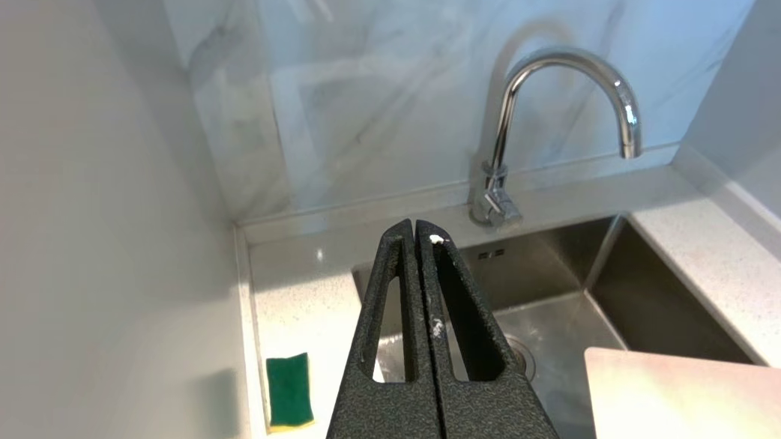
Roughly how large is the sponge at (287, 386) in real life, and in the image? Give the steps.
Physical span ~ 9.2 cm
Opposite edges: (285, 358), (291, 428)
Span in the image = sqrt((291 - 285)**2 + (428 - 358)**2) = 70 px
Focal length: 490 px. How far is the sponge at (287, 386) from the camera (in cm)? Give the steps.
Distance from the camera = focal length * physical span / span in the image = 490 * 9.2 / 70 = 64.4 cm
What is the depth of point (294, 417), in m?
0.601
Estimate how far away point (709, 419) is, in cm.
62.2
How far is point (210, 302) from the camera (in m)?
0.509
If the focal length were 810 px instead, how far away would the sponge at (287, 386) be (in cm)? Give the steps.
Distance from the camera = focal length * physical span / span in the image = 810 * 9.2 / 70 = 106.5 cm
